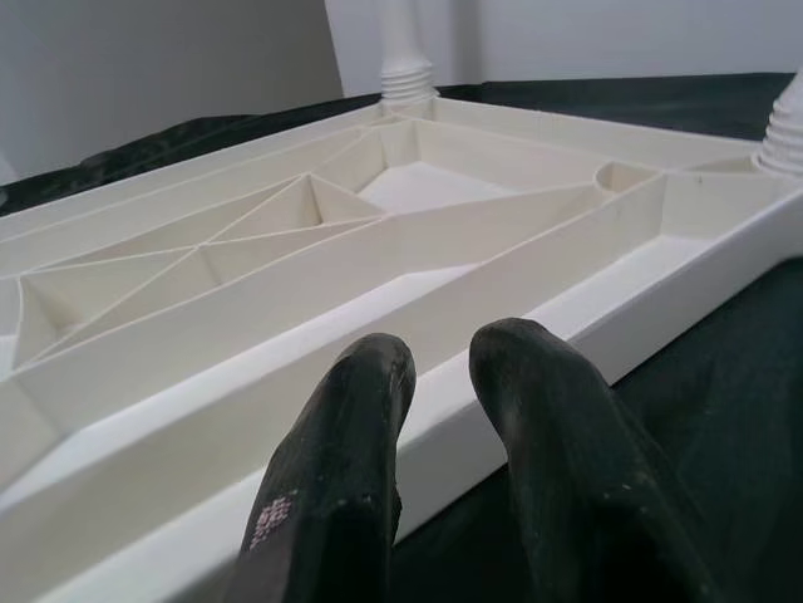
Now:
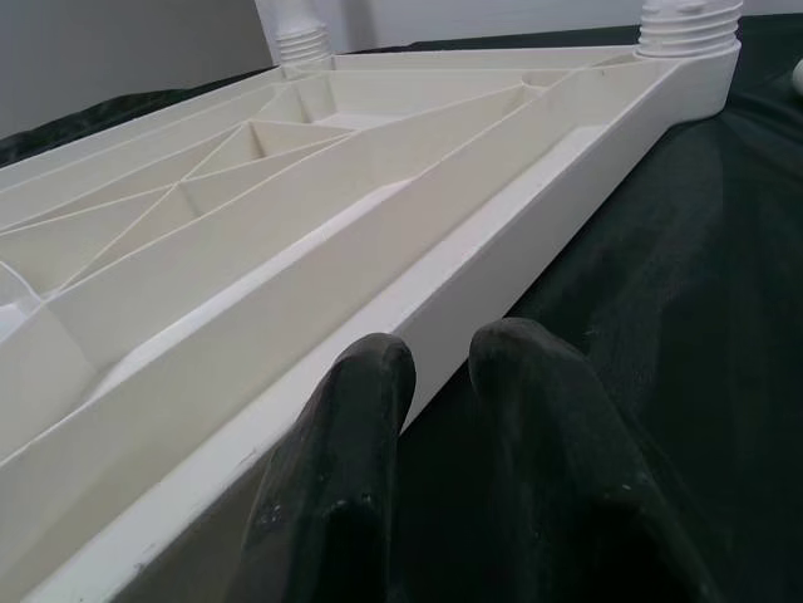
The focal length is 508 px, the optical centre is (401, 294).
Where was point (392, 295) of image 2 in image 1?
hidden
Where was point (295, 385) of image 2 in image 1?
hidden
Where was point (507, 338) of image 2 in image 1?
on the gripper
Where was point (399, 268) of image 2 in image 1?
hidden
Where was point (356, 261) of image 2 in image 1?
[443, 327]
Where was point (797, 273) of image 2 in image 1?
out of view
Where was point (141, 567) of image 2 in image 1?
out of view
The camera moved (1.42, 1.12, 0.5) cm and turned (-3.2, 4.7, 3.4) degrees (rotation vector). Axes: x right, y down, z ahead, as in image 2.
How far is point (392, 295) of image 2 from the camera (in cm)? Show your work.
In image 1: hidden, so can't triangulate
Estimated depth ≈ 15.8 cm
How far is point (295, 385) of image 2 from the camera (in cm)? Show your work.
In image 1: hidden, so can't triangulate
Estimated depth ≈ 13.3 cm
